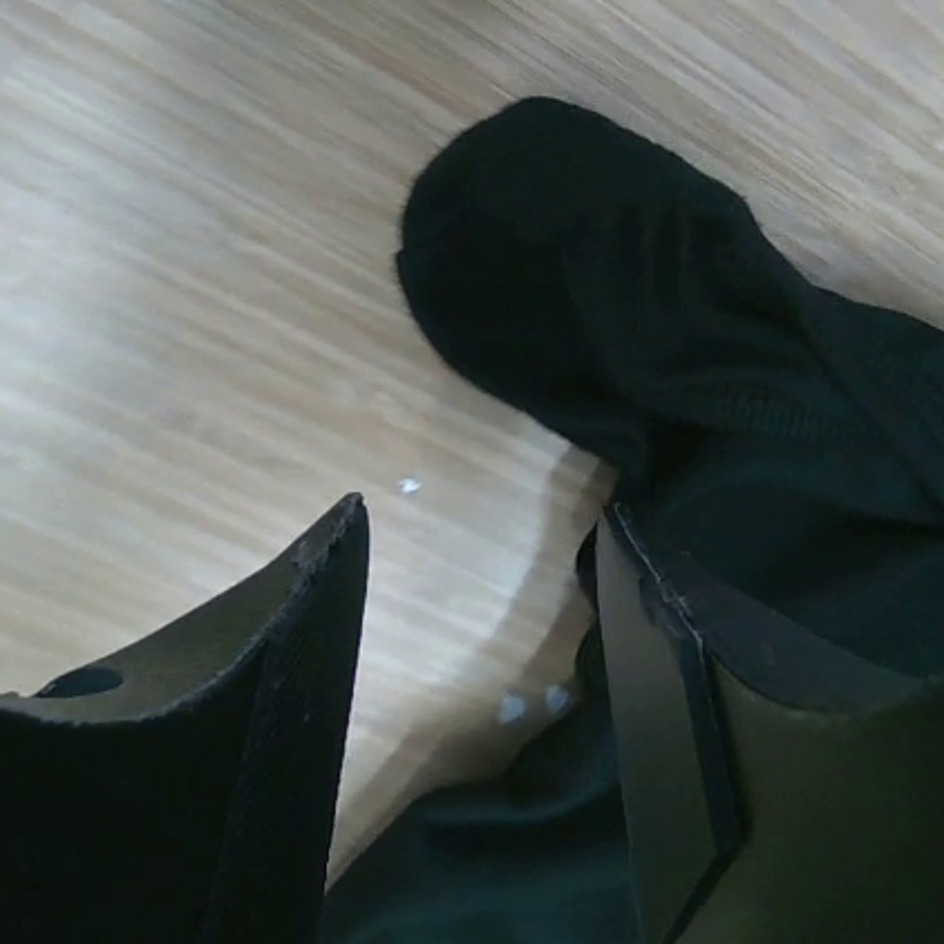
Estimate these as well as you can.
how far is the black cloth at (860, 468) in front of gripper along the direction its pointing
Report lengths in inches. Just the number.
1.1

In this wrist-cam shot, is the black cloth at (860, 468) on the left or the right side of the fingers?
right

